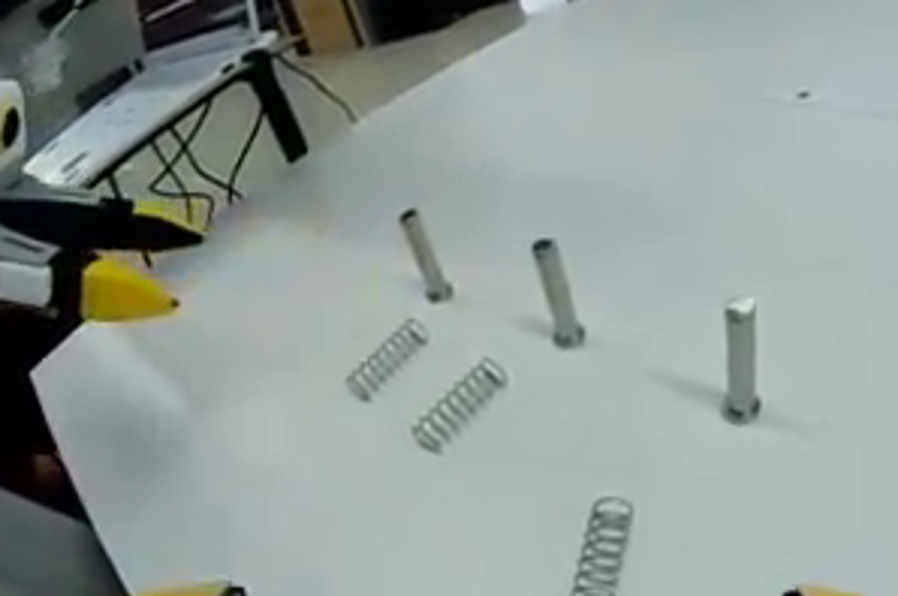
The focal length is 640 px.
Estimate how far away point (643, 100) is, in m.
0.554
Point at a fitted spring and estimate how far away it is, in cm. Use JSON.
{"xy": [480, 386], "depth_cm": 31.8}
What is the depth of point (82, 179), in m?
0.456
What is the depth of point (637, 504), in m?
0.241
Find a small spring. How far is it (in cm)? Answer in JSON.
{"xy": [399, 347], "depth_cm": 36.2}
